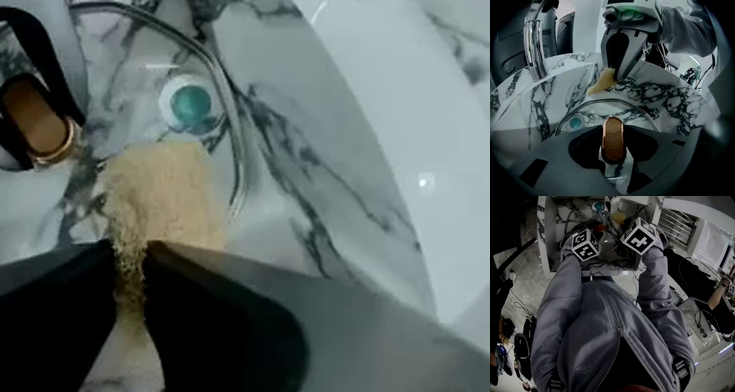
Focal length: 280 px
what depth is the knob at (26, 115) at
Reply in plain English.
From where the picture was taken, the knob at (26, 115) is about 0.135 m away.
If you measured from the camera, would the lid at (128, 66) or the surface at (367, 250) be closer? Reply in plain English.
Comparing how far the lid at (128, 66) and the surface at (367, 250) are from the camera, the nearer is the surface at (367, 250).
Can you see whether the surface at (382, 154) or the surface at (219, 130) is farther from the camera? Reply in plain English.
Of the pair the surface at (382, 154) and the surface at (219, 130), the one farther out is the surface at (219, 130).
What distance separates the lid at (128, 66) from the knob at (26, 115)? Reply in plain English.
The vector from the lid at (128, 66) to the knob at (26, 115) has a length of 0.125 m.
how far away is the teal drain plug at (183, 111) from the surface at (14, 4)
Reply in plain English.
In the real scene, the surface at (14, 4) and the teal drain plug at (183, 111) are separated by 0.168 m, point to point.
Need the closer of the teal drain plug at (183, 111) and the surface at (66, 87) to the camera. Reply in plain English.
In the comparison between the teal drain plug at (183, 111) and the surface at (66, 87), the closer to the camera is the surface at (66, 87).
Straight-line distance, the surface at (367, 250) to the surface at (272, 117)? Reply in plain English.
A string stretched from the surface at (367, 250) to the surface at (272, 117) would measure 0.107 m.
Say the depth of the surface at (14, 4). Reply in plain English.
In this image, the depth of the surface at (14, 4) is roughly 0.084 m.
